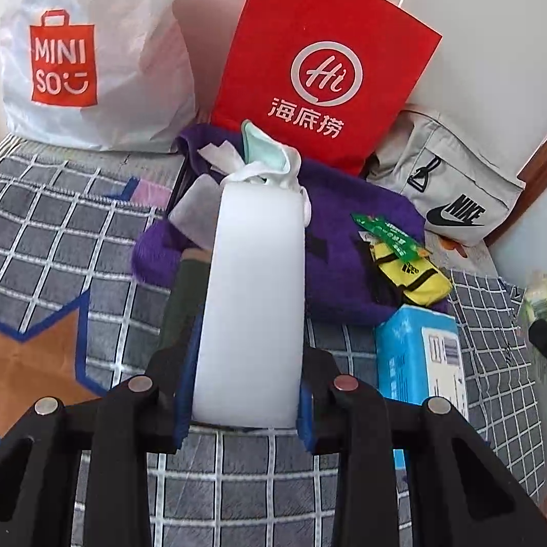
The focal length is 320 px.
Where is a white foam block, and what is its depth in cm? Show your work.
Position in the image: (250, 357)
Edges: (206, 301), (303, 311)
Apparent span = sqrt((303 - 206)^2 + (311 - 301)^2) = 98 px
Physical span: about 2.9 cm
Depth = focal length * physical span / apparent span = 320 * 2.9 / 98 = 9.5 cm
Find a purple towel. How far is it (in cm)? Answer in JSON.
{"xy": [327, 268], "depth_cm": 34.1}
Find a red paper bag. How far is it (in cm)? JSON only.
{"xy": [324, 65], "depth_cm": 30.7}
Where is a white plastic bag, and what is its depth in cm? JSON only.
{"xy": [96, 72], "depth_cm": 23.8}
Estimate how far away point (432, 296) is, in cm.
29.9
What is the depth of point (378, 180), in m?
0.46
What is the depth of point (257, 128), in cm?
35.1
